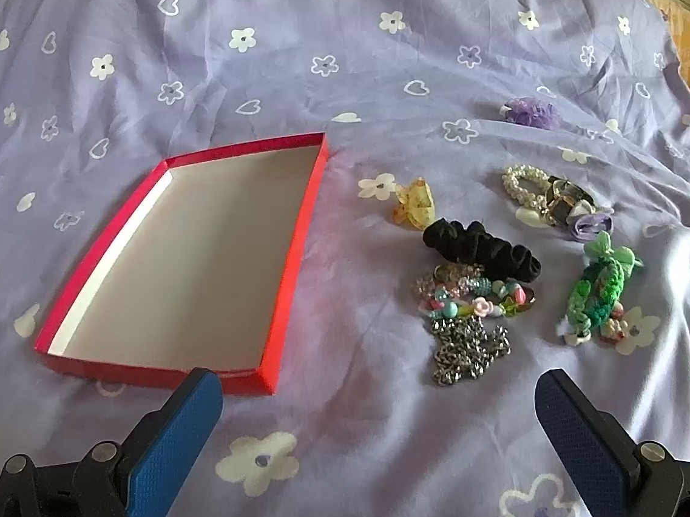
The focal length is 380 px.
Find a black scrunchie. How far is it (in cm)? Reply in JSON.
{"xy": [472, 245], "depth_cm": 25.3}
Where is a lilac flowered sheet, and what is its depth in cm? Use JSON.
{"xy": [367, 508], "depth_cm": 13.8}
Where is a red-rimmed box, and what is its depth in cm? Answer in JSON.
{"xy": [185, 280], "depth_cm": 27.7}
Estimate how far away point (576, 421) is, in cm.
8.1
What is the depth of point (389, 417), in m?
0.182
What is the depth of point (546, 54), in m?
0.547
